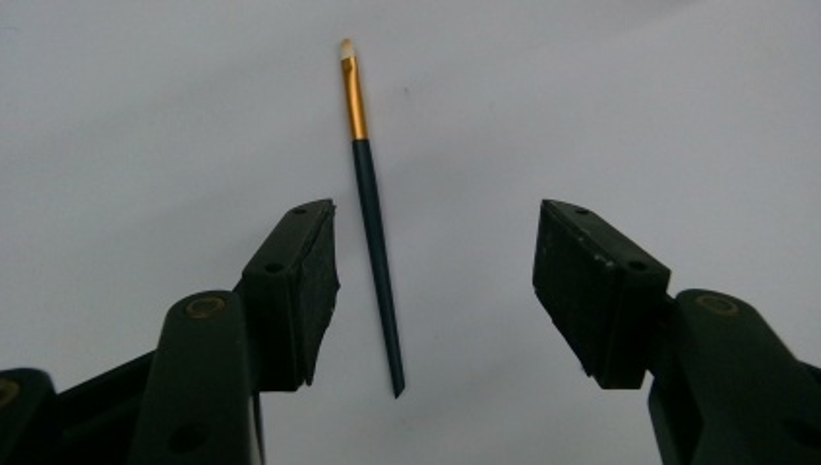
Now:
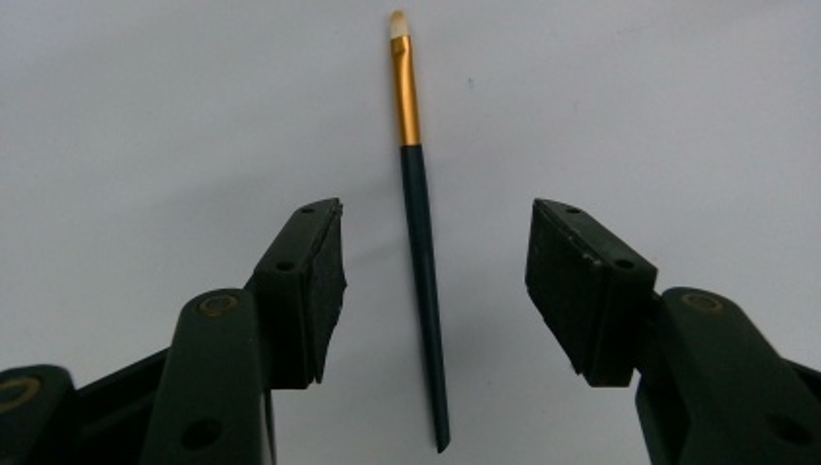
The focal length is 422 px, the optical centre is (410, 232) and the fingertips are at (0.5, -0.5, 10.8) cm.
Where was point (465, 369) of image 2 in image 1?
[419, 331]
